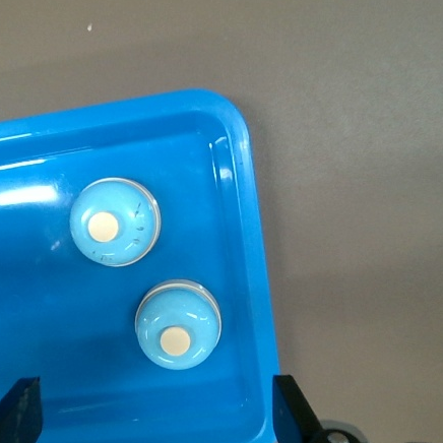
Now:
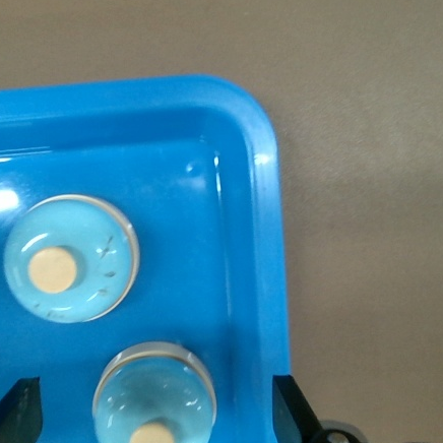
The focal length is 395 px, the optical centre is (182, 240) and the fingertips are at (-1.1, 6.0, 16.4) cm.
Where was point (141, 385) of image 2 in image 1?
[167, 305]
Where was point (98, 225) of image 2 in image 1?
[130, 196]
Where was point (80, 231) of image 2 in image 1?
[119, 201]
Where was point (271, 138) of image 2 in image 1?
[244, 129]
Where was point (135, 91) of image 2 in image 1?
[148, 104]
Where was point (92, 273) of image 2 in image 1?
[129, 228]
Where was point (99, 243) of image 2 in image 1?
[131, 208]
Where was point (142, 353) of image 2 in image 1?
[167, 285]
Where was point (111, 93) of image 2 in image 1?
[131, 107]
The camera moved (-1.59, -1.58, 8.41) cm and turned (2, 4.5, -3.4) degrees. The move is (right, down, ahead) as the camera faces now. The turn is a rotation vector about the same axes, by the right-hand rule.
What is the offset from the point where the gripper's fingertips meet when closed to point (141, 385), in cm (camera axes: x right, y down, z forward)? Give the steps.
Match in image 1: (167, 305)
Lens distortion: small
Corrected for the turn = (167, 305) rotated by (-2, -4.5, 3.4) degrees = (131, 318)
Disparity in y = 318 - 385 = -67 px
Pixels from centre = 318 - 240 = 78 px
Depth = (focal length * move down - pixels from centre * move ahead) / disparity = (395 * (-1.58) - 78 * 8.41) / (-67) = (-624.1 - 655.98) / (-67) = -1280.08 / (-67) = 19.1 cm
Right of the camera = (x - centre x) * depth / focal length = (141 - 182) * 19.1 / 395 = -2.0 cm
Down from the camera = (y - centre y) * depth / focal length = (385 - 240) * 19.1 / 395 = 7.0 cm
From the fingertips = (right, down, depth) - fingertips = (-2.0, 7.0, 19.1) - (-1.1, 6.0, 16.4) = (-0.9, 1.0, 2.7) cm
If I closed now, would that point be between the fingertips? no
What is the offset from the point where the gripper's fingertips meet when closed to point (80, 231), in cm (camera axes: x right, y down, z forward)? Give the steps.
Match in image 1: (119, 201)
Lens distortion: small
Corrected for the turn = (119, 201) rotated by (-2, -4.5, 3.4) degrees = (89, 210)
Disparity in y = 210 - 231 = -21 px
Pixels from centre = 210 - 240 = -30 px
Depth = (focal length * move down - pixels from centre * move ahead) / disparity = (395 * (-1.58) - (-30) * 8.41) / (-21) = (-624.1 - (-252.3)) / (-21) = -371.8 / (-21) = 17.7 cm
Right of the camera = (x - centre x) * depth / focal length = (80 - 182) * 17.7 / 395 = -4.6 cm
Down from the camera = (y - centre y) * depth / focal length = (231 - 240) * 17.7 / 395 = -0.4 cm
From the fingertips = (right, down, depth) - fingertips = (-4.6, -0.4, 17.7) - (-1.1, 6.0, 16.4) = (-3.5, -6.4, 1.3) cm
If I closed now, would that point be between the fingertips? no
